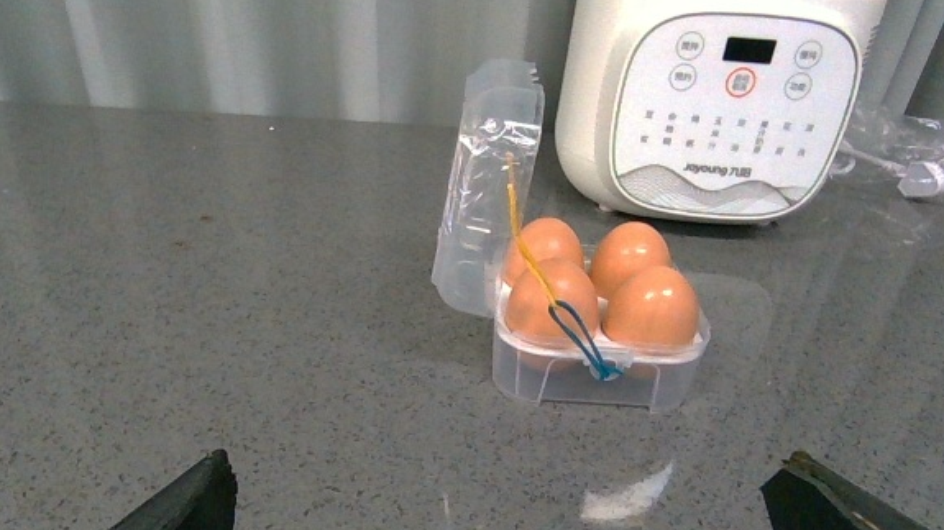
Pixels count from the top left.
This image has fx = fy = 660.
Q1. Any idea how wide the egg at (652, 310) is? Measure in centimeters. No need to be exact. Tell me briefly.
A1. Approximately 4 centimeters.

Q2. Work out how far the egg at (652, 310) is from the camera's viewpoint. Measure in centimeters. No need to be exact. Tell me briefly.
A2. 29 centimeters, roughly.

